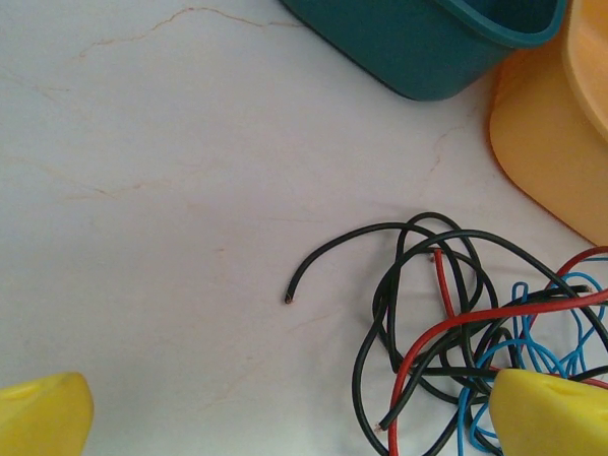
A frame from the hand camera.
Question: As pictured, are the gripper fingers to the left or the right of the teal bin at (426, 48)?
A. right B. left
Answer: B.

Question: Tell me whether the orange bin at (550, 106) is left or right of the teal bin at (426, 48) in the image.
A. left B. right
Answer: B.

